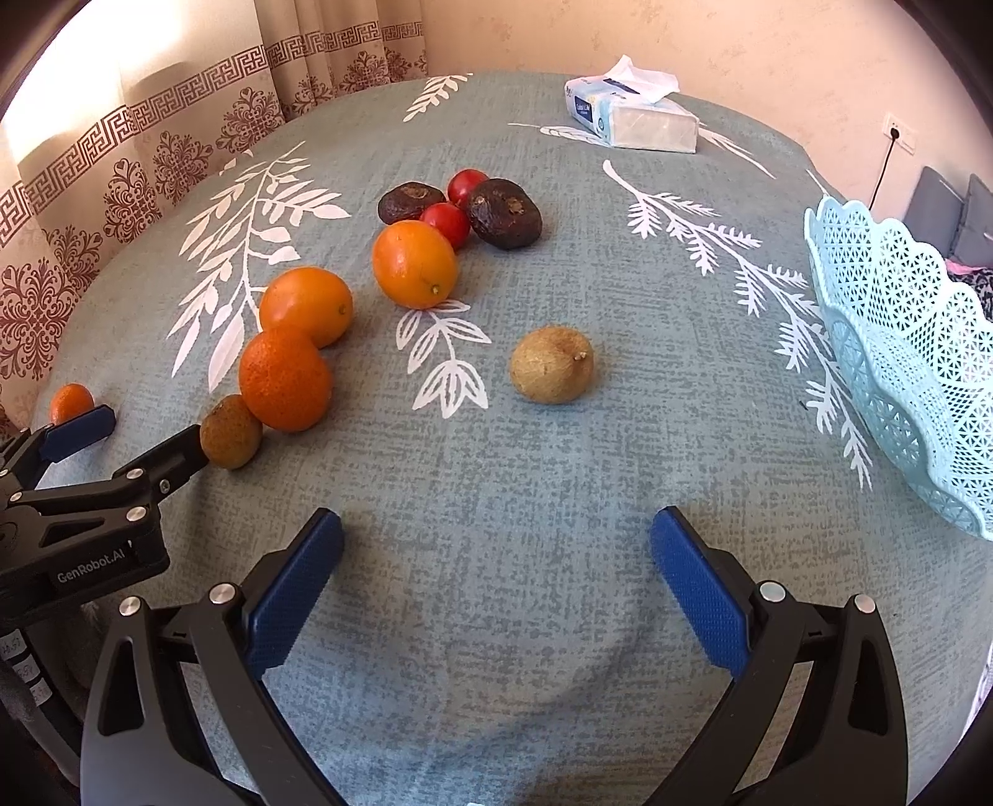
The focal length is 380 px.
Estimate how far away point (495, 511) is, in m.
0.114
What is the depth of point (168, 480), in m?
0.102
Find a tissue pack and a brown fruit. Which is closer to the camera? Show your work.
Tissue pack: at (633, 114), depth ~ 23.5 cm
Brown fruit: at (551, 364), depth ~ 11.9 cm
Compare the depths: 11.9 < 23.5
Closer: brown fruit
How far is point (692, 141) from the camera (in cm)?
25.1
